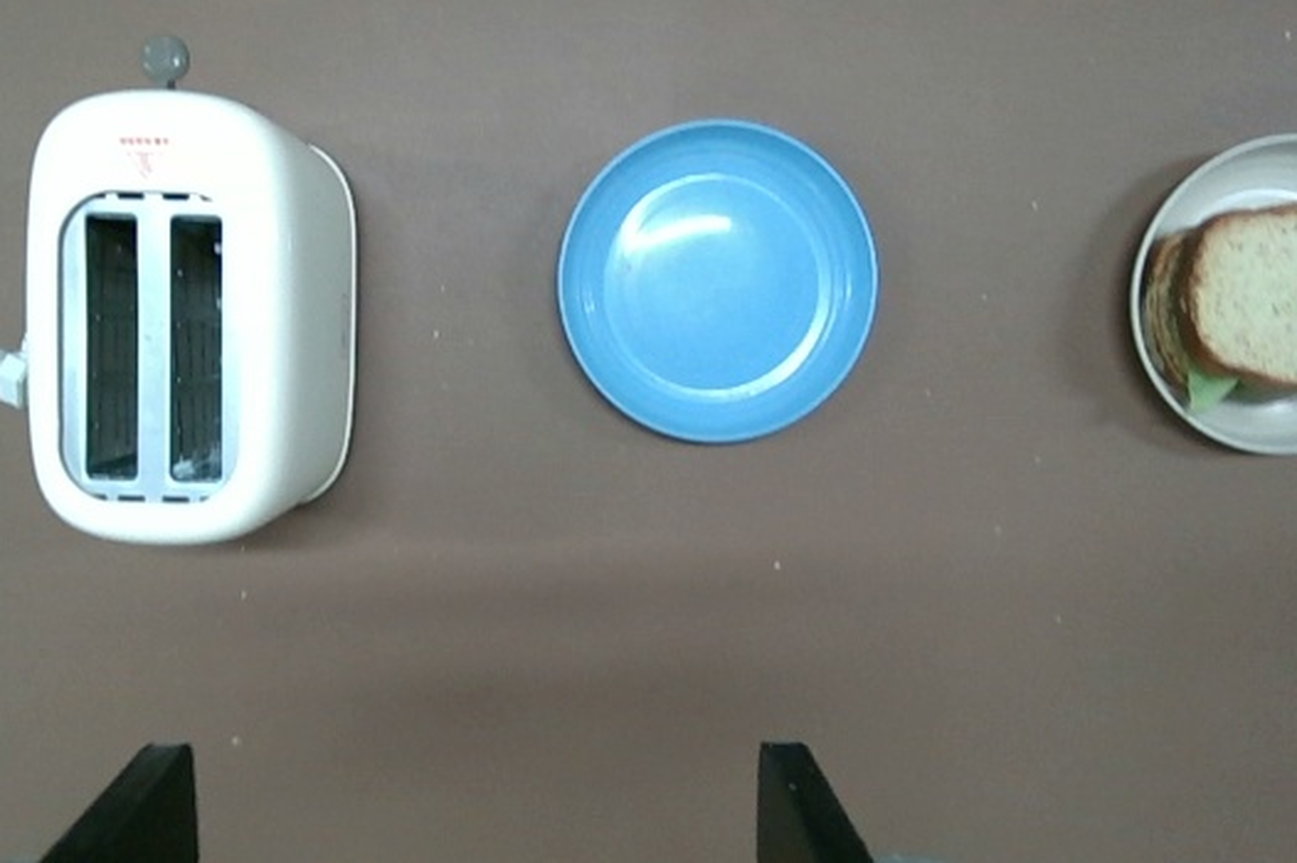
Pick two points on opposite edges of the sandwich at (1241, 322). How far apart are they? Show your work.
True size: about 11.1 cm
Opposite edges: (1223, 213), (1253, 392)
Size in pixels = sqrt((1253 - 1223)^2 + (392 - 213)^2) = 181 px
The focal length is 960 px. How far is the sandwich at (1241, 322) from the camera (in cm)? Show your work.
Distance = focal length * true size / size in pixels = 960 * 11.1 / 181 = 58.9 cm
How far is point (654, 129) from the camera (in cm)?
60.8
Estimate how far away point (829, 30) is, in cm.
60.3
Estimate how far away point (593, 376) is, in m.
0.597
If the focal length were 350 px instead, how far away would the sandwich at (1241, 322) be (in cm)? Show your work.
Distance = focal length * true size / size in pixels = 350 * 11.1 / 181 = 21.5 cm
